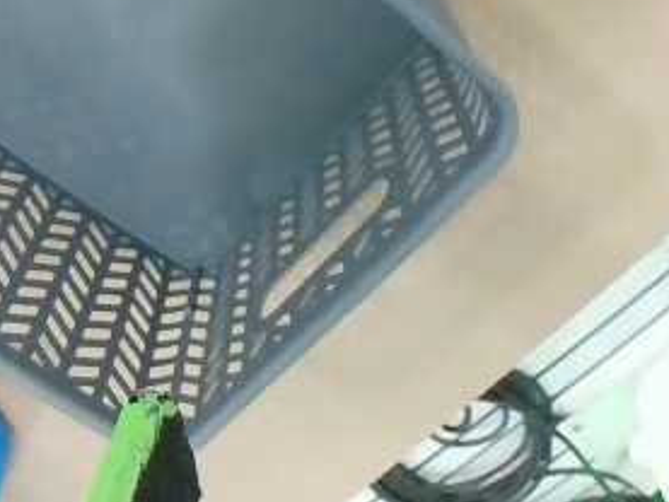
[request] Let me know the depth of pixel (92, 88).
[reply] ~40.9cm
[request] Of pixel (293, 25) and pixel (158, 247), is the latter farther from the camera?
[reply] Yes
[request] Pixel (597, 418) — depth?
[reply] ~72.4cm
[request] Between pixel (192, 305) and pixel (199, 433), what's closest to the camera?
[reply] Pixel (199, 433)
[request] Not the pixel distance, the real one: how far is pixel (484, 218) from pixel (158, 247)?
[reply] ~17.2cm
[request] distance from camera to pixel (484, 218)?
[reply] ~44.8cm
